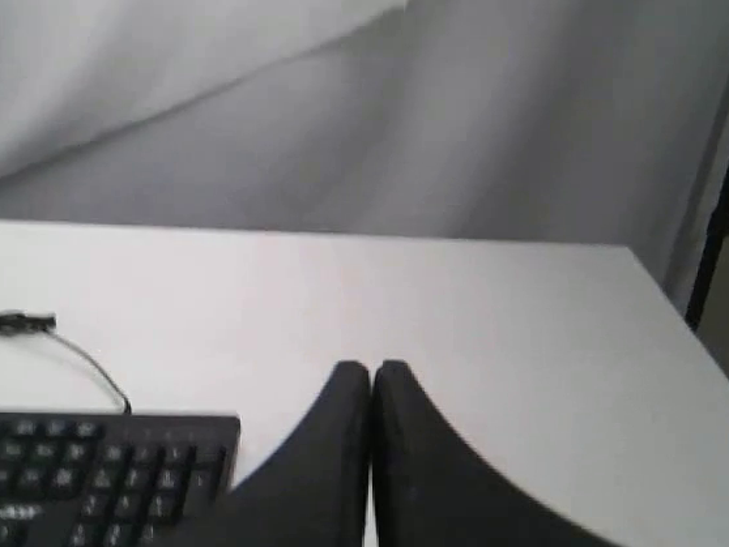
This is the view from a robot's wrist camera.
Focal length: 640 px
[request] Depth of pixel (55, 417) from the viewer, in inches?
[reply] 17 inches.
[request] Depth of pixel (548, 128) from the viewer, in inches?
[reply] 37 inches.
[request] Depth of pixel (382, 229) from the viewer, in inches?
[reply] 39 inches.
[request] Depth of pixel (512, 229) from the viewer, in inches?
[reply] 39 inches.
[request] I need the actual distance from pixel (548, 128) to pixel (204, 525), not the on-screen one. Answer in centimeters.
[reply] 95 centimeters.
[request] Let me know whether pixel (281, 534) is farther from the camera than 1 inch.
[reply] Yes.
